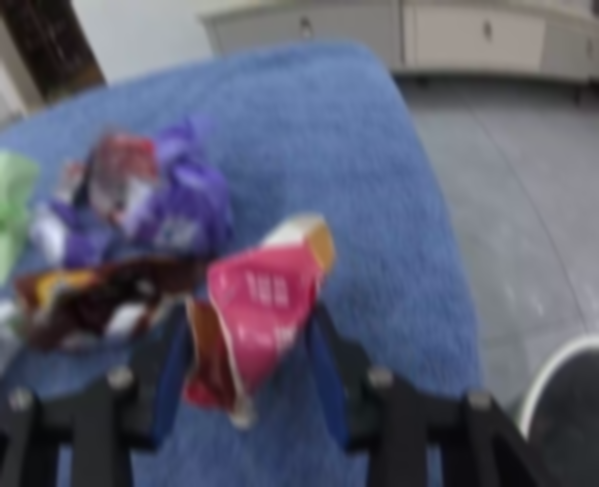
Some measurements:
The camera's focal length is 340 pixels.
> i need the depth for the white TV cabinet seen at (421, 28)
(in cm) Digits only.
88.5
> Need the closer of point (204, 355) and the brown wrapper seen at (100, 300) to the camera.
point (204, 355)
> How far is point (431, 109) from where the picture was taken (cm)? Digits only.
105.1
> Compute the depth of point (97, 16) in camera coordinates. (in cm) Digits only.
98.9
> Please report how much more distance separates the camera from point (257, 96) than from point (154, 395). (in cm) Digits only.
20.5
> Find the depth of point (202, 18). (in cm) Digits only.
83.0
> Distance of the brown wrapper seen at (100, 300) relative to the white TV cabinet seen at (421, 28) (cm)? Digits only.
114.6
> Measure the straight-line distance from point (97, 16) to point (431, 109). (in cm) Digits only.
136.4
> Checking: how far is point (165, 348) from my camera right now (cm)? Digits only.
8.6
